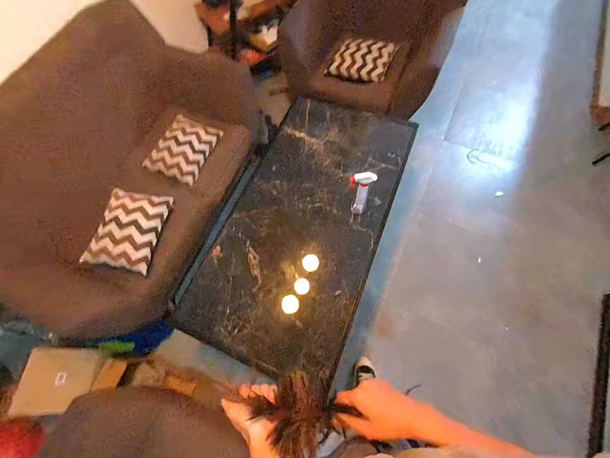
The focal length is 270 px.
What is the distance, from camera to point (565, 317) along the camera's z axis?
4.669 ft

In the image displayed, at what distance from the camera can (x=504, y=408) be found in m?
1.348

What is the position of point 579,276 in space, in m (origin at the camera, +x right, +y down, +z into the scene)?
(1.374, 0.238, 1.367)

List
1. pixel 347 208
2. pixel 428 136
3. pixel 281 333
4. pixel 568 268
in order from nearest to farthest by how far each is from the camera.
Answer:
pixel 281 333
pixel 347 208
pixel 568 268
pixel 428 136

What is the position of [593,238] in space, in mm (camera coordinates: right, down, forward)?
(1390, 46, 1321)

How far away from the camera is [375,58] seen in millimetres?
1540

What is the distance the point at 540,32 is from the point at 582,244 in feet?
5.040

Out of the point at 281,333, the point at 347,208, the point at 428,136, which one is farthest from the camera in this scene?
the point at 428,136

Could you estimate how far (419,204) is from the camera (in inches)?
72.41

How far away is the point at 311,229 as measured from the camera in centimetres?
110.6

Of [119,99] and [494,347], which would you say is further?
[494,347]

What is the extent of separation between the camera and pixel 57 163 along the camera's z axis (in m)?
1.143

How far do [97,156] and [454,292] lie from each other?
6.306 feet

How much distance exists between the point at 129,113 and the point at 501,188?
2.155 metres

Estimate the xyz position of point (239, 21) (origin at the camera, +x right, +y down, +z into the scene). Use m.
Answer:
(-0.385, -1.218, 1.607)

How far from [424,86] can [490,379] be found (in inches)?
62.30

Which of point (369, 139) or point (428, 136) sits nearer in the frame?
point (369, 139)

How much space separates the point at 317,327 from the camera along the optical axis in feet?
3.279

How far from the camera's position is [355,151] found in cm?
128.3

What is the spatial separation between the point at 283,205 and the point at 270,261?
0.243m

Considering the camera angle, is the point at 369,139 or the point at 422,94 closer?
the point at 369,139

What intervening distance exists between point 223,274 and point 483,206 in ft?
5.628

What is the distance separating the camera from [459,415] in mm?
1444
